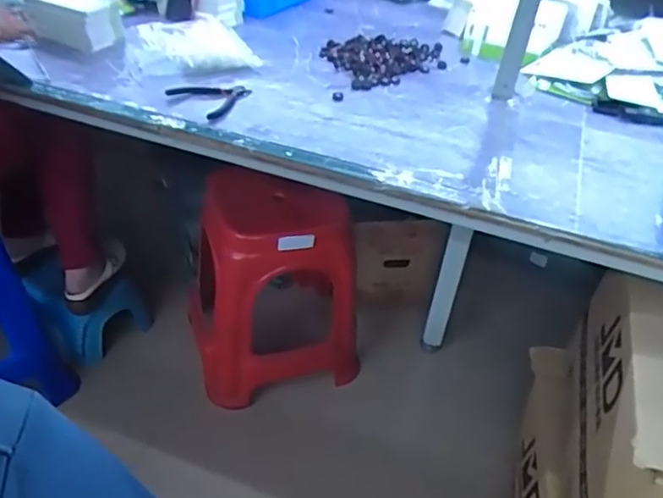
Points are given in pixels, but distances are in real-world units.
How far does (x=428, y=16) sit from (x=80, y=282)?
112.4 cm

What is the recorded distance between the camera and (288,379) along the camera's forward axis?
1.473 meters

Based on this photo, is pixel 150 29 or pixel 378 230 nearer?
pixel 150 29

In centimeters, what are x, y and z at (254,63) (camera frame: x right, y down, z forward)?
(-15.5, -37.5, 119.1)

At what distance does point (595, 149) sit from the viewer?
3.479 ft

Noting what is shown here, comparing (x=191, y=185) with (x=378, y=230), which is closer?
(x=378, y=230)

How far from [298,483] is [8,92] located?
0.962 m

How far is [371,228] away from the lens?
154.4 cm

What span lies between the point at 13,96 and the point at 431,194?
76.6 cm

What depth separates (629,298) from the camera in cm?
89.5

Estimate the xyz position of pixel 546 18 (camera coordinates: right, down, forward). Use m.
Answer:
(0.491, -0.526, 1.339)

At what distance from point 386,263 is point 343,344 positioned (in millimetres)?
275

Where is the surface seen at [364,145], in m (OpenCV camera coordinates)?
(0.057, -0.178, 1.009)

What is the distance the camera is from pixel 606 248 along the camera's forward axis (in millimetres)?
846

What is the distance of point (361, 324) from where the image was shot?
5.457 feet

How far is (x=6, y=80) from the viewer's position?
1.053 metres

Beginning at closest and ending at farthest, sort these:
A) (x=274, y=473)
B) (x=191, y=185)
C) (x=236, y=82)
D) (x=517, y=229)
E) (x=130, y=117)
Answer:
(x=517, y=229)
(x=130, y=117)
(x=236, y=82)
(x=274, y=473)
(x=191, y=185)

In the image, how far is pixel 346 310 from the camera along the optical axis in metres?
1.448

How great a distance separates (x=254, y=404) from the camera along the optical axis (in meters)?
1.435

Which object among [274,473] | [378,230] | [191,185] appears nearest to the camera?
[274,473]

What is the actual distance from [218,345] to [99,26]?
0.746 meters

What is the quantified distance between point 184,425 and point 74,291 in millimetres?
389

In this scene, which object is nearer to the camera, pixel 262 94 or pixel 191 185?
pixel 262 94
